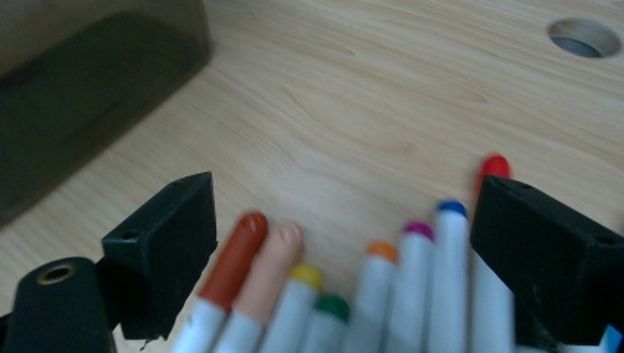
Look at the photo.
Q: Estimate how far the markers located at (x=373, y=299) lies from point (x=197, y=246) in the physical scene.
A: 8.4 cm.
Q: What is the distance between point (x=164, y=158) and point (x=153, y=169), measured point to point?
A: 1.0 cm.
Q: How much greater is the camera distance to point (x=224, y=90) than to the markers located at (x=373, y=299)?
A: 9.0 cm.
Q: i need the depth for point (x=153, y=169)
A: 19.0 cm.
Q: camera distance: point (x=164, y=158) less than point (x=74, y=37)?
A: No.
